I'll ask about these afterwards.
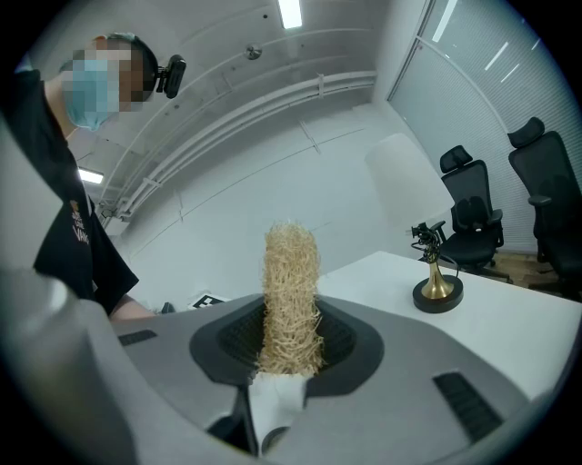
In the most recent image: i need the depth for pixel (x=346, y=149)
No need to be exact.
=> Roughly 175 centimetres
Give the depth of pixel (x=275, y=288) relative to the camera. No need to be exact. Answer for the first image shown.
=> Roughly 10 centimetres
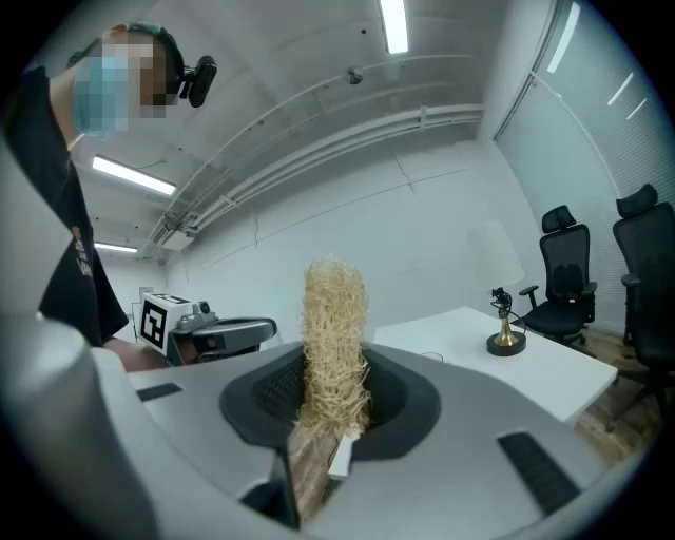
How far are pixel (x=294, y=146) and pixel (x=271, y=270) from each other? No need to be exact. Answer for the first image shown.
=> Roughly 217 centimetres
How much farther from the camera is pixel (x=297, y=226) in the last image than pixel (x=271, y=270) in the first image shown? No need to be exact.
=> 221 centimetres
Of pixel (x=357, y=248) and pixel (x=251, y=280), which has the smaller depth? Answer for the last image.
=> Pixel (x=357, y=248)
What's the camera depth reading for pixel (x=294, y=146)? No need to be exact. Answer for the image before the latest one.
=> Roughly 186 centimetres
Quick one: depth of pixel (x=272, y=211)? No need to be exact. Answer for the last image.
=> Roughly 248 centimetres
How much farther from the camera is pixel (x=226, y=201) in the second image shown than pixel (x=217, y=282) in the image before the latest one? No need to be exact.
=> 29 centimetres
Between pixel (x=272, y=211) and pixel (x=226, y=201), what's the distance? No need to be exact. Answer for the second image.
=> Roughly 80 centimetres
